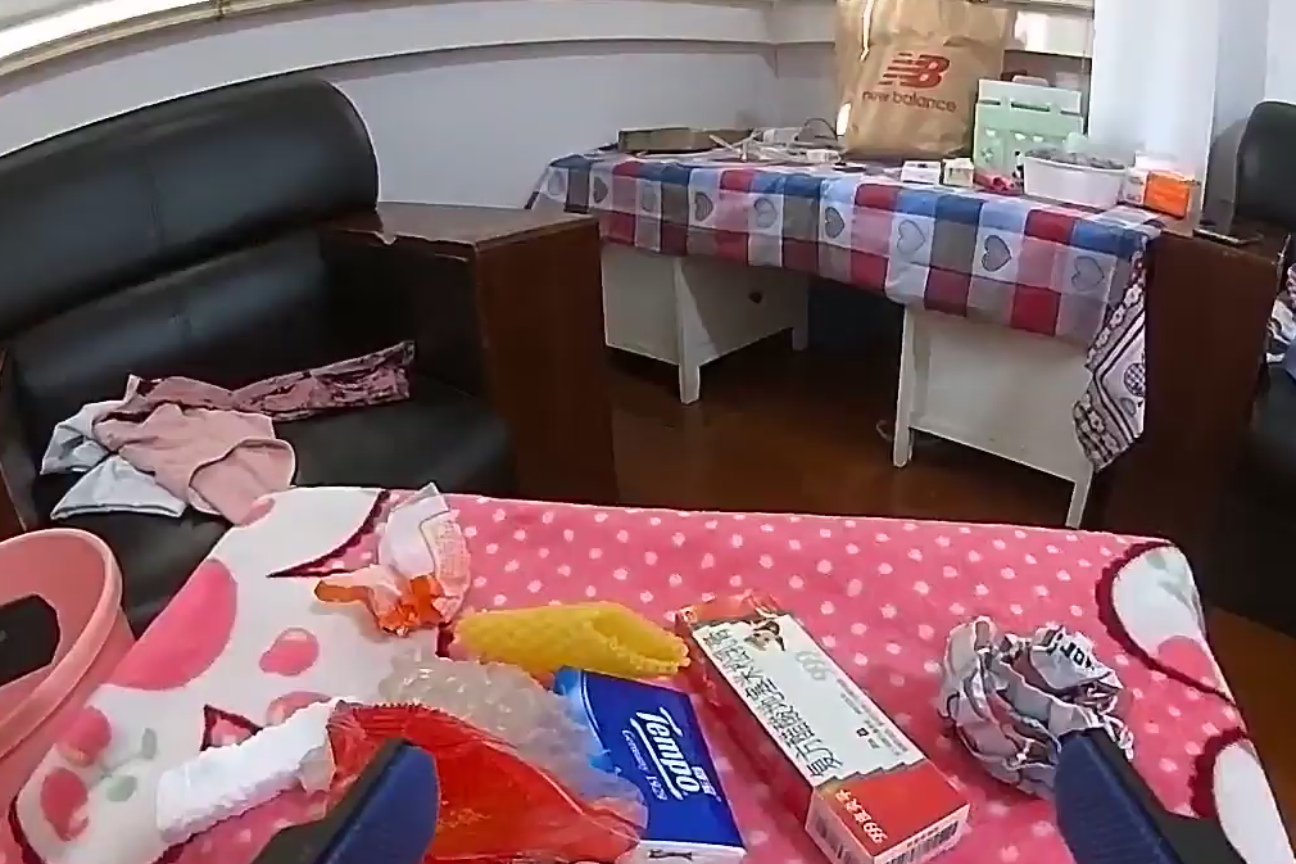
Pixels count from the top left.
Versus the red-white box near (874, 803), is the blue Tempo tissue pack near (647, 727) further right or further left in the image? left
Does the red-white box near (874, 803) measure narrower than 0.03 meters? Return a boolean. false
